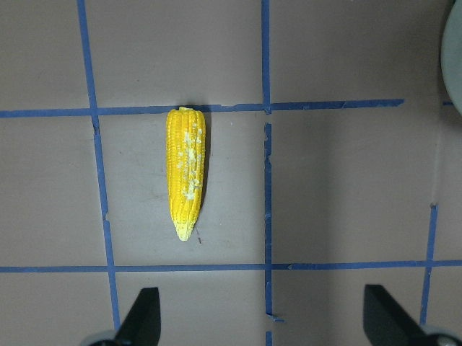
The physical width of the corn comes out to 5 centimetres.
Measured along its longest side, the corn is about 18 centimetres.
